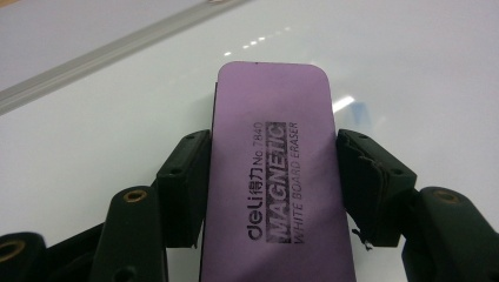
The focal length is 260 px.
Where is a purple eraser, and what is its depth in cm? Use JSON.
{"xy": [278, 239], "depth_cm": 7.7}
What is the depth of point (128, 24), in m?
0.190
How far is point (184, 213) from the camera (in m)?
0.069
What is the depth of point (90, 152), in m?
0.139
